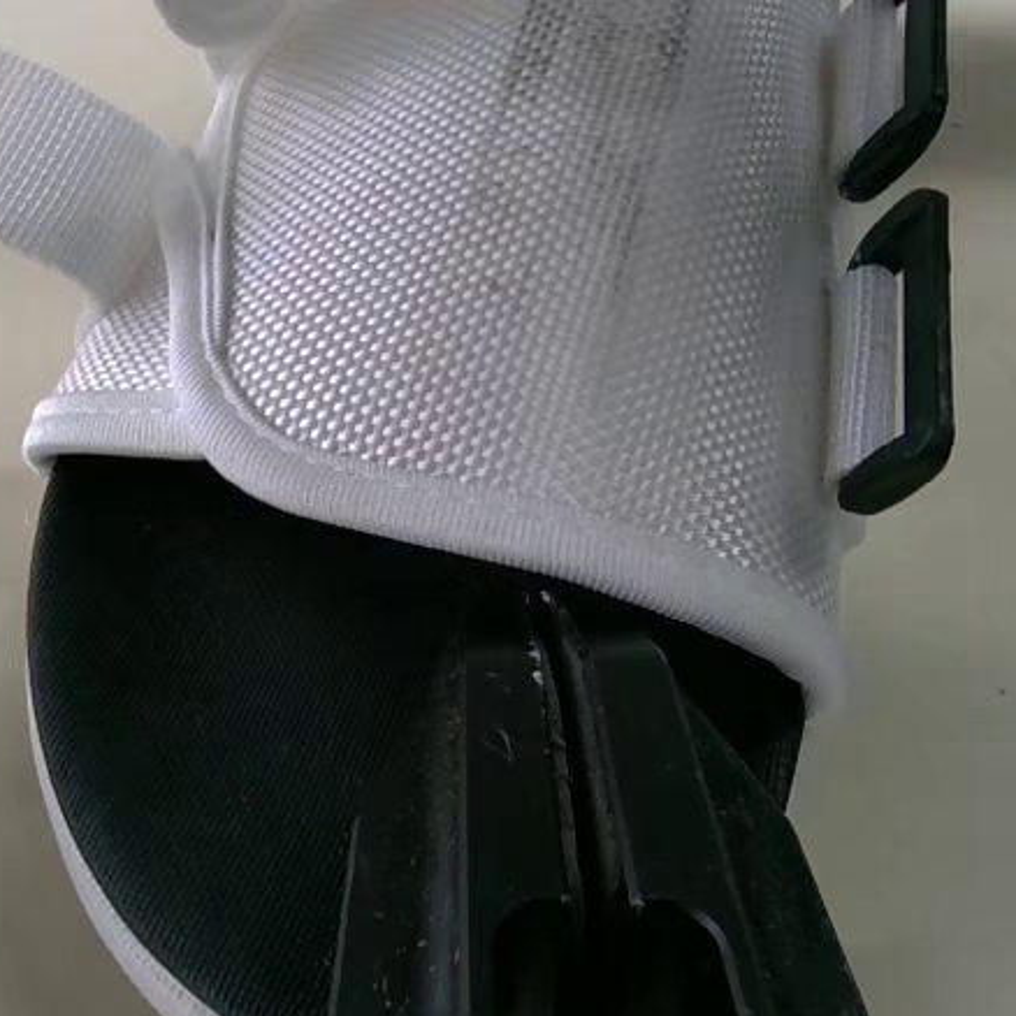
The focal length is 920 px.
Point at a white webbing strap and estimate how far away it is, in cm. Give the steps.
Position in the image: (22, 156)
Opposite edges: (3, 239), (78, 88)
Size in the image = √((78 - 3)² + (239 - 88)²) = 169 px
True size ≈ 2.1 cm
Depth = focal length · true size / size in the image = 920 · 2.1 / 169 = 11.4 cm
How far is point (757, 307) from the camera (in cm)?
9.9
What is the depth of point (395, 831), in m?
0.06
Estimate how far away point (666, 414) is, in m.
0.09
